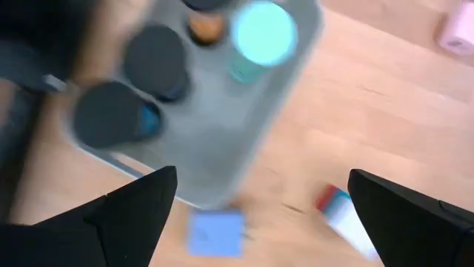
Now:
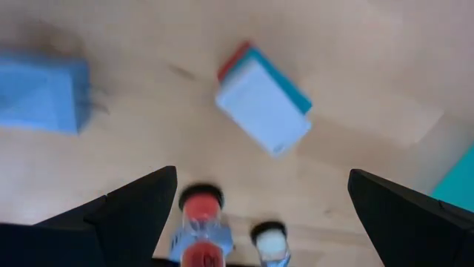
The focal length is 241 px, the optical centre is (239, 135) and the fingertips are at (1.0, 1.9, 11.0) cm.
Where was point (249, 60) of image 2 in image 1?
[342, 198]
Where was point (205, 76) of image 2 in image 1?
[309, 209]
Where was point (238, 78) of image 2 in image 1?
[340, 210]
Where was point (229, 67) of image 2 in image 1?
[325, 202]
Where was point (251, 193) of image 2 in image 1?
out of view
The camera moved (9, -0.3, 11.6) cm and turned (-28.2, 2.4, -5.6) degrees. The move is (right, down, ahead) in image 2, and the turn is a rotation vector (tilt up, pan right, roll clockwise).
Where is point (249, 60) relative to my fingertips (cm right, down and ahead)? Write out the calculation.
In image 1: (342, 198)
Lens distortion: small
With the camera's turn undone = (342, 198) rotated by (28.2, -2.4, 5.6) degrees = (328, 86)
Parallax in x = 328 - 249 = 79 px
Pixels from centre = 328 - 239 = 89 px
Depth = (focal length * move right - pixels from centre * move ahead) / parallax = (241 * 9 - 89 * 11.6) / 79 = (2169 - 1032.4) / 79 = 1136.6 / 79 = 14.4 cm
Right of the camera = (x - centre x) * depth / focal length = (249 - 239) * 14.4 / 241 = 0.6 cm
Down from the camera = (y - centre y) * depth / focal length = (60 - 135) * 14.4 / 241 = -4.5 cm
From the fingertips = (right, down, depth) - fingertips = (0.6, -4.5, 14.4) - (1.0, 1.9, 11.0) = (-0.4, -6.4, 3.4) cm
Is that point where the fingertips would close? no
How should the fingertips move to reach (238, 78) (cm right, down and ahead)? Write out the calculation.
In image 1: (340, 210)
Lens distortion: small
With the camera's turn undone = (340, 210) rotated by (28.2, -2.4, 5.6) degrees = (323, 97)
Parallax in x = 323 - 238 = 85 px
Pixels from centre = 323 - 239 = 84 px
Depth = (focal length * move right - pixels from centre * move ahead) / parallax = (241 * 9 - 84 * 11.6) / 85 = (2169 - 974.4) / 85 = 1194.6 / 85 = 14.1 cm
Right of the camera = (x - centre x) * depth / focal length = (238 - 239) * 14.1 / 241 = -0.1 cm
Down from the camera = (y - centre y) * depth / focal length = (78 - 135) * 14.1 / 241 = -3.3 cm
From the fingertips = (right, down, depth) - fingertips = (-0.1, -3.3, 14.1) - (1.0, 1.9, 11.0) = (-1.1, -5.2, 3.1) cm
Is that point where the fingertips would close? no
